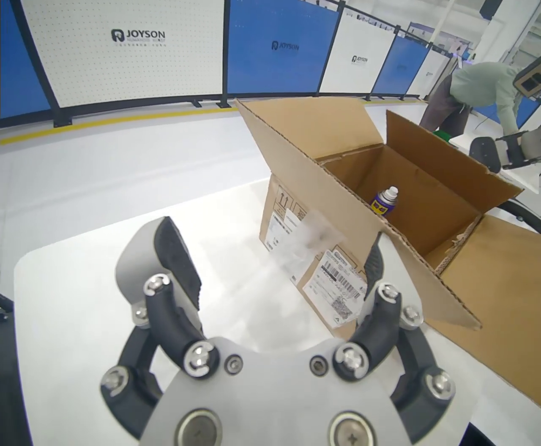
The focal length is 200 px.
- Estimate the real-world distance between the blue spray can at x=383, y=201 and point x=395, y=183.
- Best guess: 7.6 centimetres.
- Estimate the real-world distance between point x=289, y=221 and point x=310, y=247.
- Best guess: 4.8 centimetres.
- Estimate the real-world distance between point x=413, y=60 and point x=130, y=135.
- Best guess: 459.1 centimetres.
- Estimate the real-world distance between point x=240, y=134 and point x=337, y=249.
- Best guess: 192.7 centimetres.
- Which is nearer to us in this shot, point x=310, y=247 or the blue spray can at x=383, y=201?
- The closer one is point x=310, y=247.
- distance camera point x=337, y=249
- Point x=337, y=249 sits about 23.4 centimetres away.
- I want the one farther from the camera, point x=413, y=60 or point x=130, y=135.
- Point x=413, y=60 is the more distant one.
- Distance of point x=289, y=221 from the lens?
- Close to 29.5 centimetres.
